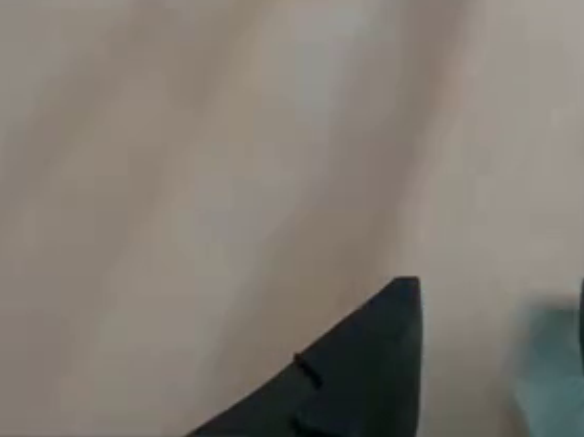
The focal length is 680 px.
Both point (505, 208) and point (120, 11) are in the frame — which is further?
point (120, 11)

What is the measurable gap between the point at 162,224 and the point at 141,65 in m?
0.041

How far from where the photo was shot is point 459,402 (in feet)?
0.351

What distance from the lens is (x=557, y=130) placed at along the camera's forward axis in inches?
5.30

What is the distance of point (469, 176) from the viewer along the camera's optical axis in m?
0.130

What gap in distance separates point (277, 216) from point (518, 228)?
45 millimetres

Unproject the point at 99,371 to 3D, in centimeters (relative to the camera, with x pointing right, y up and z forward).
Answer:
(-2.9, -2.4, 11.6)

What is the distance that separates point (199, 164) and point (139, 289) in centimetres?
2.7

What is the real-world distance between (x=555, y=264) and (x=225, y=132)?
0.069 meters

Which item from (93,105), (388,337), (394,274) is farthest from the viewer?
(93,105)

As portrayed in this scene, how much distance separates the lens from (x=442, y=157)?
0.436ft

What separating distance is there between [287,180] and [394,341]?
0.057m

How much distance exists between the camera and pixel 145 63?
15.1 centimetres

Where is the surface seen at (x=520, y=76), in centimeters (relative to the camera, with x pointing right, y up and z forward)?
(5.0, 3.2, 14.4)

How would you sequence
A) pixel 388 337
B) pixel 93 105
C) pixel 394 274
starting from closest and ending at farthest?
pixel 388 337, pixel 394 274, pixel 93 105

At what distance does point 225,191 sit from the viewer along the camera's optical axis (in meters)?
0.132

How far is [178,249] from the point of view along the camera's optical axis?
12.6 cm

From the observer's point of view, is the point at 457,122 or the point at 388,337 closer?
the point at 388,337

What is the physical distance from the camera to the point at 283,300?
119 millimetres

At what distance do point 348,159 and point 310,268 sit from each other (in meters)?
0.025

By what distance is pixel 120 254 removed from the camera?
12.7cm

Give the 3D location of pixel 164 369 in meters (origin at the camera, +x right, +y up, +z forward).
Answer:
(-0.019, -0.024, 0.115)
